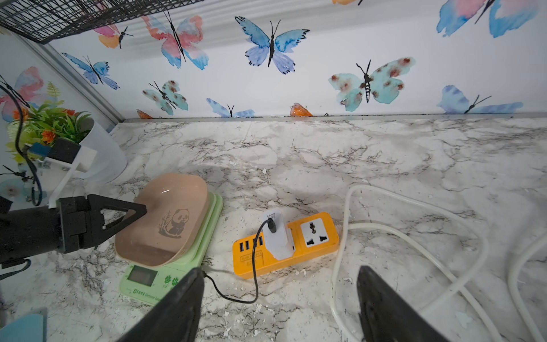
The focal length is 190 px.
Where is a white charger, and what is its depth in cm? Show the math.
Position in the image: (278, 234)
Edge pixels: (264, 238), (289, 230)
Apparent size = sqrt((289 - 264)^2 + (238 - 230)^2) = 26 px
Physical size ≈ 3.3 cm
Distance = focal length * physical size / apparent size = 190 * 3.3 / 26 = 24.1 cm
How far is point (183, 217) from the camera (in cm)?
33.3
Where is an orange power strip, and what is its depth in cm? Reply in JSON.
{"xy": [298, 241], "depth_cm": 28.1}
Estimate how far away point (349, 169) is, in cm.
36.2
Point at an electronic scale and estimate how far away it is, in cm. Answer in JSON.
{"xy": [165, 278], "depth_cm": 32.3}
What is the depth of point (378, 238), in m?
0.288
